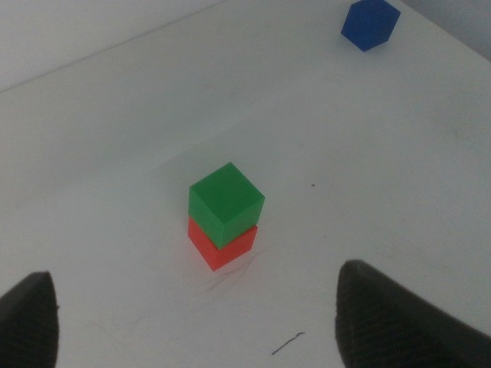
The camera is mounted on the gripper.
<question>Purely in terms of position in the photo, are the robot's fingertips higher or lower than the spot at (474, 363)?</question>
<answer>higher</answer>
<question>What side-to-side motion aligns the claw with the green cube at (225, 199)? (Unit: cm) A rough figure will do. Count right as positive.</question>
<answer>+3</answer>
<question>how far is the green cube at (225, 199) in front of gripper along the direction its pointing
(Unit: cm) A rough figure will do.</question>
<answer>28</answer>
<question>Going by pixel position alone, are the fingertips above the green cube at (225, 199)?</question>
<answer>no</answer>
